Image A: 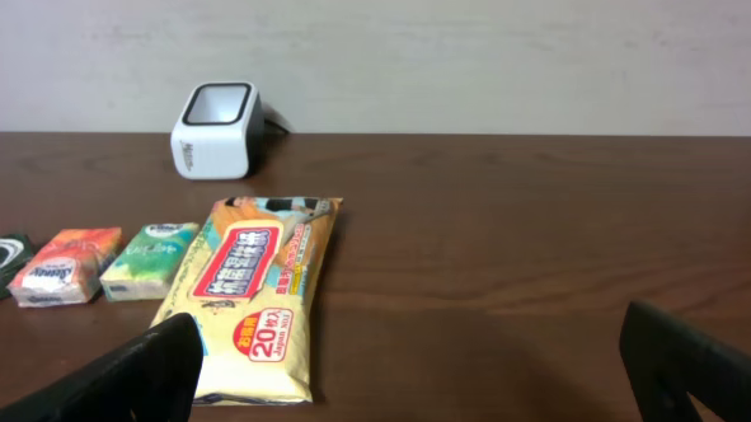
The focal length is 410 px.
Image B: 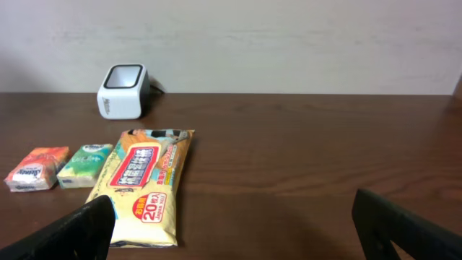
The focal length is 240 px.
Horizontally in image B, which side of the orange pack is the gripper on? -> right
